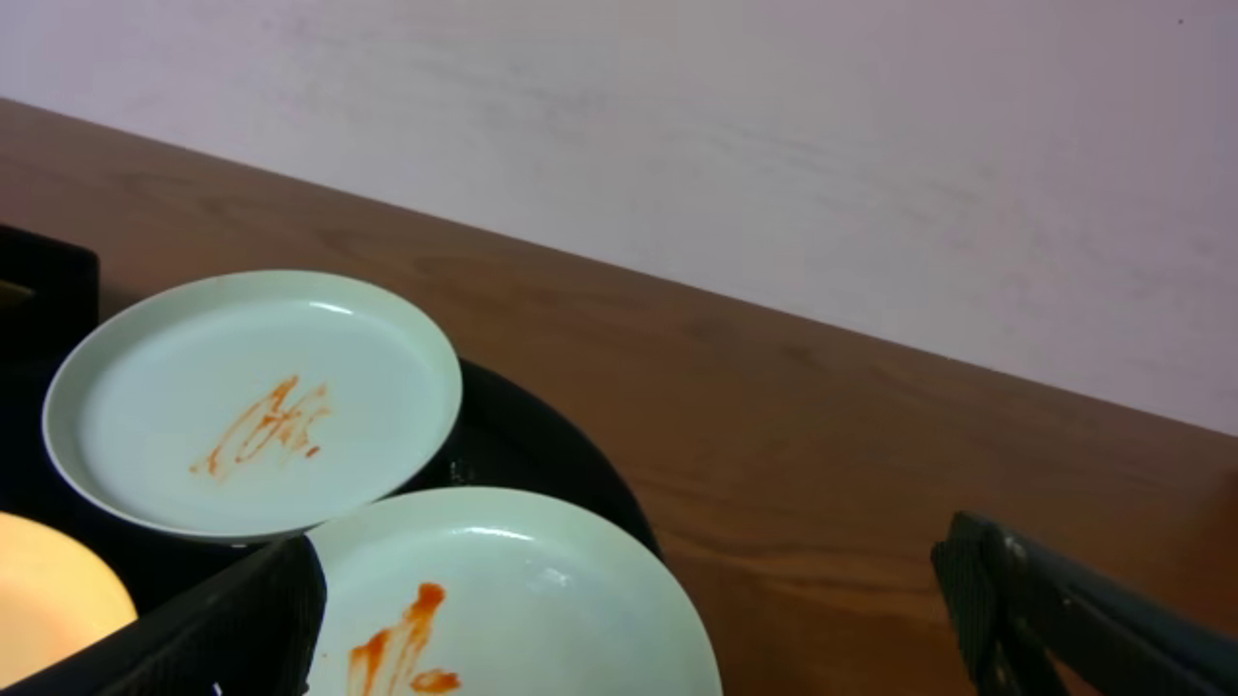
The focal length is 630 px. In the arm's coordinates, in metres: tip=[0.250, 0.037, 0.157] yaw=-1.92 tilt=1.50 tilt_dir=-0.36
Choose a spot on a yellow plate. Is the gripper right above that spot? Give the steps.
Yellow plate: pixel (66, 602)
Spot straight below the gripper: below the picture
Offset right in the picture ≈ -0.169 m
Offset up in the picture ≈ 0.083 m
Picture right, in the arm's axes = (cos(yaw), sin(yaw)) = (cos(-1.92), sin(-1.92)) = (-0.342, -0.940)
Picture up, in the arm's axes = (-sin(yaw), cos(yaw)) = (0.940, -0.342)
Move = offset right * picture right + offset up * picture up = -0.169 * (-0.342, -0.940) + 0.083 * (0.940, -0.342) = (0.136, 0.130) m
Goal = tip + move = (0.250, 0.037) + (0.136, 0.130) = (0.386, 0.167) m
Length of the move = sqrt(0.136^2 + 0.130^2) = 0.188 m
Lined up (within 0.02 m)? 0.188 >= 0.02, so no
